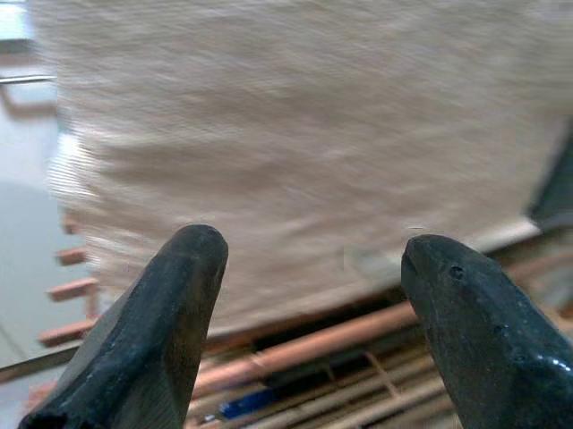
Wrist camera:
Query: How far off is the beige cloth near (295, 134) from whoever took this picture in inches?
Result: 7.2
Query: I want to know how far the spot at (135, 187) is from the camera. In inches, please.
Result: 6.8
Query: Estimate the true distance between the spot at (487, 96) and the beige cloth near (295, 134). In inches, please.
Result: 5.0
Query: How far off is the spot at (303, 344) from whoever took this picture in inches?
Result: 10.6
